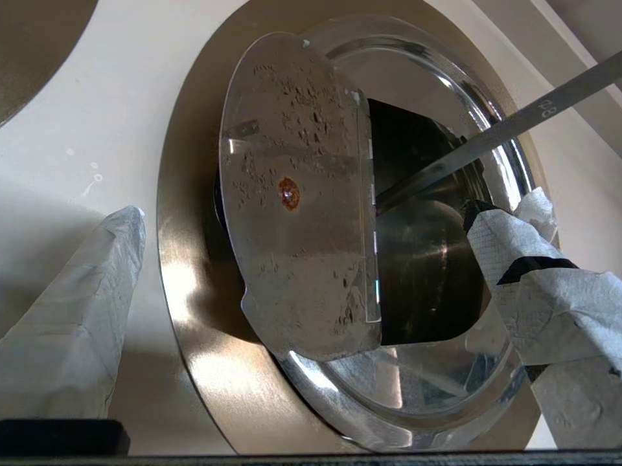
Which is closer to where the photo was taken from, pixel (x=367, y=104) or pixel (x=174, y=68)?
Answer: It's pixel (x=174, y=68).
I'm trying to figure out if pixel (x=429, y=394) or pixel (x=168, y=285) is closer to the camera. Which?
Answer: That's pixel (x=168, y=285).
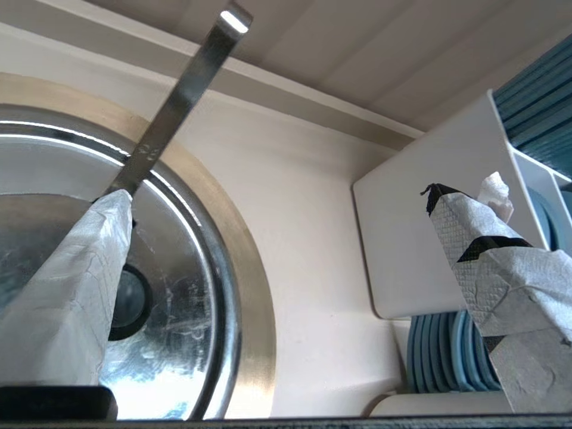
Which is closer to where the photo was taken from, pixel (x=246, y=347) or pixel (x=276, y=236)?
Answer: It's pixel (x=246, y=347).
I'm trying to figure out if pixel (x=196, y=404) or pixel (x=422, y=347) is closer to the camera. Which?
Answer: That's pixel (x=196, y=404).
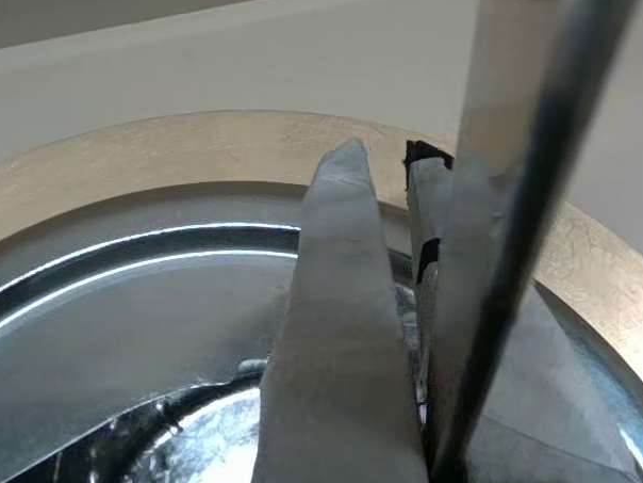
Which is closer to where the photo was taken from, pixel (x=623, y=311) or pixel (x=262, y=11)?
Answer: It's pixel (x=623, y=311).
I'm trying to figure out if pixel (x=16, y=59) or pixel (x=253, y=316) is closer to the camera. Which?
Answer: That's pixel (x=253, y=316).
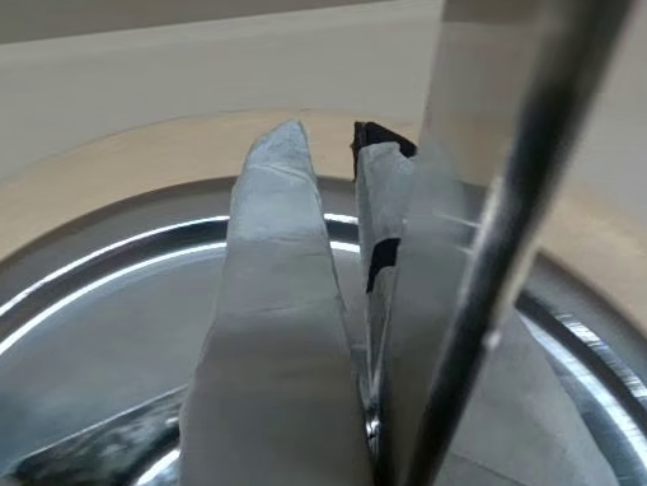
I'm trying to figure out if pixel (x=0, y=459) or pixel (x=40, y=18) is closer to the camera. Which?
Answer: That's pixel (x=0, y=459).
